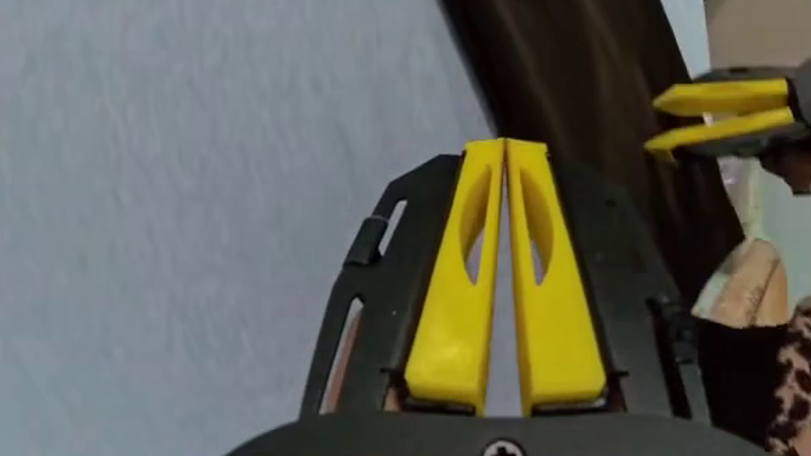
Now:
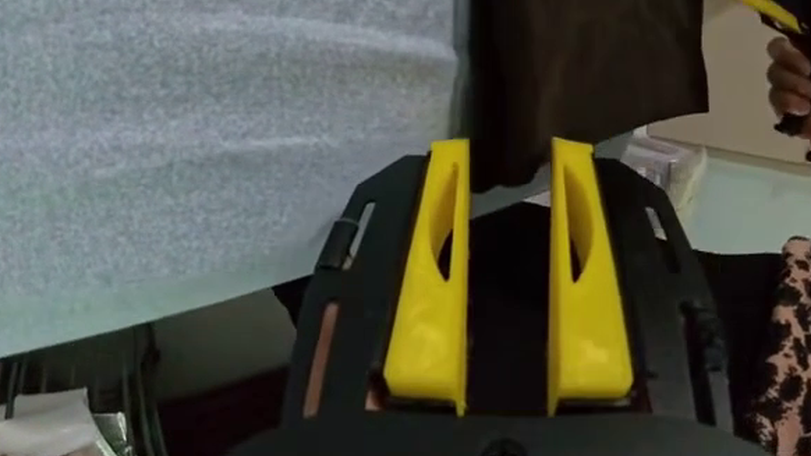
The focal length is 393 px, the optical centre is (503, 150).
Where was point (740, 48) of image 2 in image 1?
[746, 41]
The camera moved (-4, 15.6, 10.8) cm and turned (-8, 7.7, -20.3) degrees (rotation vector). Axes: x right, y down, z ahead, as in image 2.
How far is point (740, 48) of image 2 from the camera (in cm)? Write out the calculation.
Match in image 1: (746, 41)
Lens distortion: too large to triangulate
Depth by eye ≈ 195.7 cm
